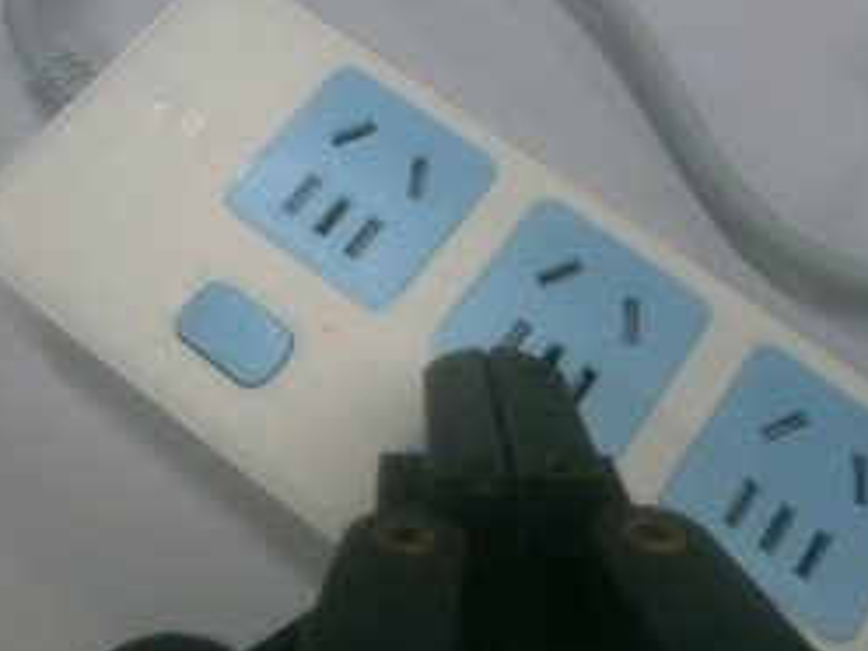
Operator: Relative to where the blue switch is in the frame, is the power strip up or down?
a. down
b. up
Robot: b.
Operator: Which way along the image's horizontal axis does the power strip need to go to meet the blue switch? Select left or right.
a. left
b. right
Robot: b.
